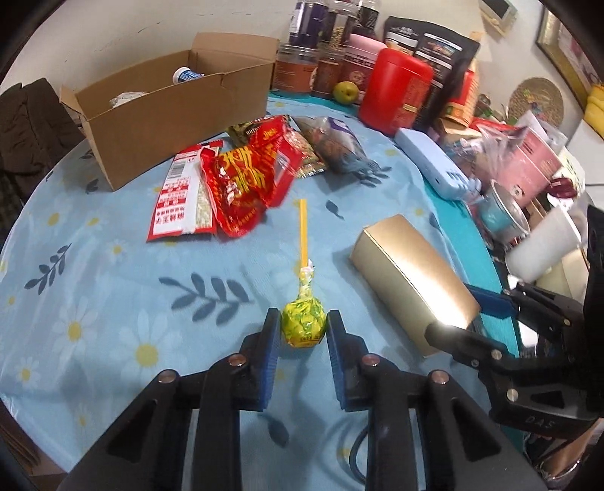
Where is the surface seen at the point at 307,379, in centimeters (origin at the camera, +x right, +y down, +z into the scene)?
(0.3, 7.4, 12.4)

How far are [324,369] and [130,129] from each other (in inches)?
9.90

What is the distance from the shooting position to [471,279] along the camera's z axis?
0.631ft

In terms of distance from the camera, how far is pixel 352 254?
0.171 m

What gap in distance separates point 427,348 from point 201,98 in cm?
30.0

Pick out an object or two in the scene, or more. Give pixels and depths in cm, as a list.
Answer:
- counter (113, 294): 12.3 cm
- lollipop (303, 328): 10.5 cm
- cardboard box (170, 113): 16.8 cm

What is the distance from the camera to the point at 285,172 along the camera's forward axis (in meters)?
0.150

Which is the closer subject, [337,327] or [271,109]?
[337,327]

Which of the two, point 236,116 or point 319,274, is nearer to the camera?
point 319,274

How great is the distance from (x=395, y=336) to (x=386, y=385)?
9.7 cm

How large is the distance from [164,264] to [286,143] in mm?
122

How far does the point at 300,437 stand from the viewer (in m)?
0.103

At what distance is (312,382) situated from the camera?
4.86 inches

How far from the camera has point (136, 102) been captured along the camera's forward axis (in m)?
0.129

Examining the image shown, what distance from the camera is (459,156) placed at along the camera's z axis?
0.962 feet

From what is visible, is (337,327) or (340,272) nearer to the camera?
(337,327)

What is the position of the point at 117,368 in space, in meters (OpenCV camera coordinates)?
(-0.116, 0.071, 0.098)

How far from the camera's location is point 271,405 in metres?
0.112
